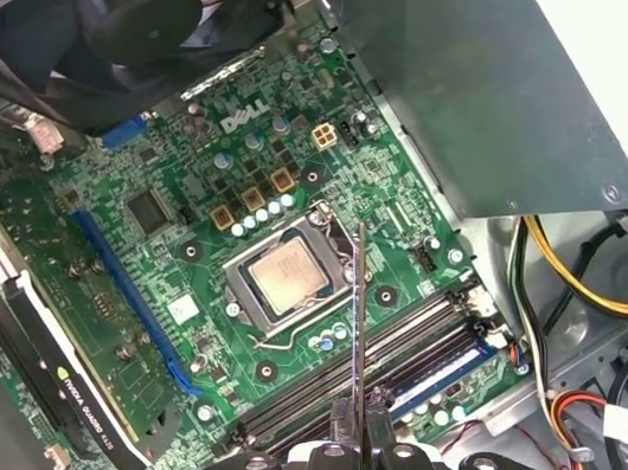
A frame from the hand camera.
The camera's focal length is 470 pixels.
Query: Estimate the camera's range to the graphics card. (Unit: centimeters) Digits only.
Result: 17.8
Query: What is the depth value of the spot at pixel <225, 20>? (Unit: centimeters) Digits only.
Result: 18.7
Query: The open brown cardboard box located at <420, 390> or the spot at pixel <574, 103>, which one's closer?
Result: no open brown cardboard box visible
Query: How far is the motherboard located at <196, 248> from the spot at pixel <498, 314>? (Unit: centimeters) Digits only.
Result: 16.0
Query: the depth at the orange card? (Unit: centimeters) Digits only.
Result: orange card not visible
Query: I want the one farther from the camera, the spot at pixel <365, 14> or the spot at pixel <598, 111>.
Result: spot at pixel <365, 14>
